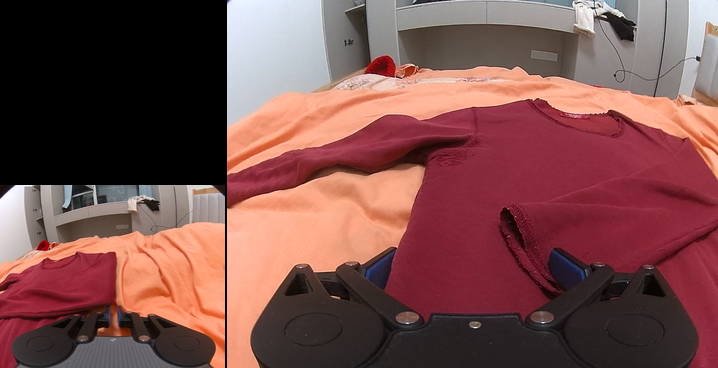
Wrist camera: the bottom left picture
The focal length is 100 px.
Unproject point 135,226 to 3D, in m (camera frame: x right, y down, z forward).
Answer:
(0.344, -0.908, 1.426)

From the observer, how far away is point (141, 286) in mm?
196

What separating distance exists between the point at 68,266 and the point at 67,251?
0.23 m

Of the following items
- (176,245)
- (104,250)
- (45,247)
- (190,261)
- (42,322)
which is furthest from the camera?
(45,247)

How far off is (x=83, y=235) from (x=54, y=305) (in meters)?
2.31

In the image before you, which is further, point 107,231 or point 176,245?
point 107,231

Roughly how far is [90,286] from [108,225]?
2115mm

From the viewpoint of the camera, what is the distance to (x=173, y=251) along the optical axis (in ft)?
0.81

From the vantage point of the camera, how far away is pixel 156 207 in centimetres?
114.8

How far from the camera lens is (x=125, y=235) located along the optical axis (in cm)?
49.1

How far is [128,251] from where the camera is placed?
316 millimetres

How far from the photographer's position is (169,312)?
15.3cm

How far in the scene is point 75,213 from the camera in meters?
1.39

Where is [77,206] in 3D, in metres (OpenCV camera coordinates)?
(-0.867, -1.886, 1.883)

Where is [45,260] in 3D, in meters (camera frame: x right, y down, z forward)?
(-0.305, -0.106, 0.383)

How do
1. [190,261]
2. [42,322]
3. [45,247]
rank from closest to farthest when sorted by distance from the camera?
[42,322] < [190,261] < [45,247]

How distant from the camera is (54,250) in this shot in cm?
51.2

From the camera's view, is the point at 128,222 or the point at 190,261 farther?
the point at 128,222

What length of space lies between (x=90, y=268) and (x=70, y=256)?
18.0 centimetres

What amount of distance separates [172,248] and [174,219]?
1555mm

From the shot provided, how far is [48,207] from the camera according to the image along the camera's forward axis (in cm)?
129.6

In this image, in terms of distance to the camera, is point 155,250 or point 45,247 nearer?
point 155,250

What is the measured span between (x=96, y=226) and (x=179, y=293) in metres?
2.22
